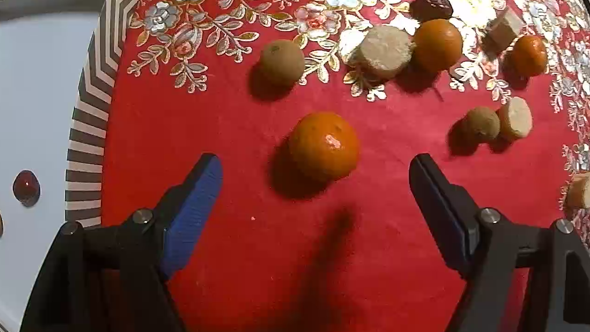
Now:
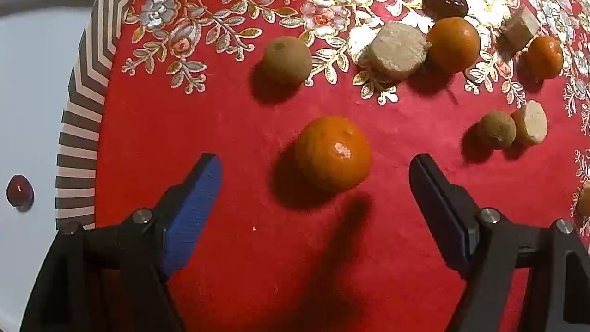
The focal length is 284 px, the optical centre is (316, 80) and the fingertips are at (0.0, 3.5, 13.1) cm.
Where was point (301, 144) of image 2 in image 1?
[295, 140]
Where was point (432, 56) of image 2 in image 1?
[417, 57]
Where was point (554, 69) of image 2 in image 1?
[539, 67]
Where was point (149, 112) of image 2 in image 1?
[154, 111]
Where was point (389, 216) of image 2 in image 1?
[380, 209]
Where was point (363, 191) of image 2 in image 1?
[355, 184]
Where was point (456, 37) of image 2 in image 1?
[439, 38]
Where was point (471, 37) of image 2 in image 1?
[454, 37]
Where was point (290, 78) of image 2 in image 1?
[286, 80]
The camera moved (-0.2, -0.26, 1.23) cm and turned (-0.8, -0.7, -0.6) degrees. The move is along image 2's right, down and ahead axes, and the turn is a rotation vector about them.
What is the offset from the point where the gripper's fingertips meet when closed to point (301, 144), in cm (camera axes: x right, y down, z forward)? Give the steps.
Match in image 1: (295, 140)
Lens distortion: small
Corrected for the turn = (295, 140) rotated by (0.8, 0.7, 0.6) degrees = (298, 136)
Shift in y = 136 - 144 = -8 px, too small to triangulate
Estimated depth: about 12.1 cm
Right of the camera = (x - centre x) * depth / focal length = (301 - 316) * 12.1 / 284 = -0.6 cm
Down from the camera = (y - centre y) * depth / focal length = (144 - 80) * 12.1 / 284 = 2.7 cm
Offset = (right, down, depth) - fingertips = (-0.6, 2.7, 12.1) - (0.0, 3.5, 13.1) = (-0.6, -0.8, -1.0) cm
Is that point where the fingertips would close? yes
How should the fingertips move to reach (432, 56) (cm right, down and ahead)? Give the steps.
Match in image 1: (417, 57)
Lens distortion: too large to triangulate
Estimated depth: about 15.0 cm
Right of the camera: about 6.5 cm
Down from the camera: about -1.4 cm
Offset = (right, down, depth) - fingertips = (6.5, -1.4, 15.0) - (0.0, 3.5, 13.1) = (6.5, -4.9, 1.9) cm
Is that point where the fingertips would close? no
